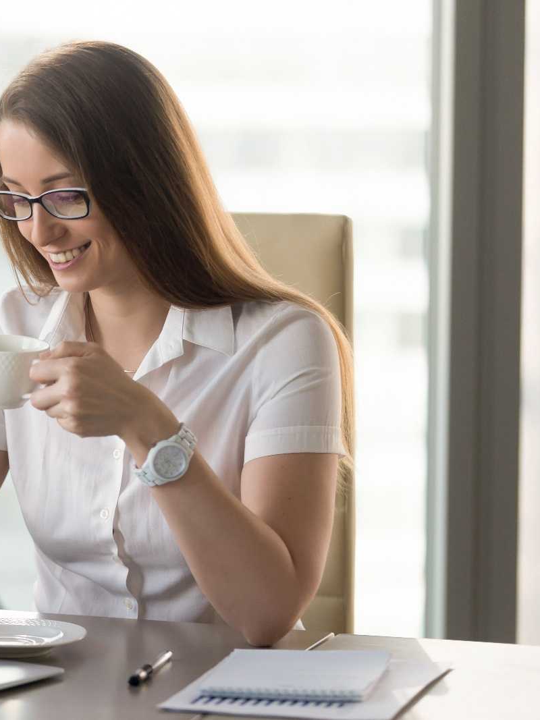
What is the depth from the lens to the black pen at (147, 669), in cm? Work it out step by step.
Opposite edges: (128, 685), (173, 654)
True span across the line of sight ~ 5.0 cm
Span in pixels = sqrt((173 - 128)**2 + (685 - 654)**2) = 55 px
Focal length ~ 3280 px
Depth = focal length * true span / span in pixels = 3280 * 5.0 / 55 = 298.2 cm
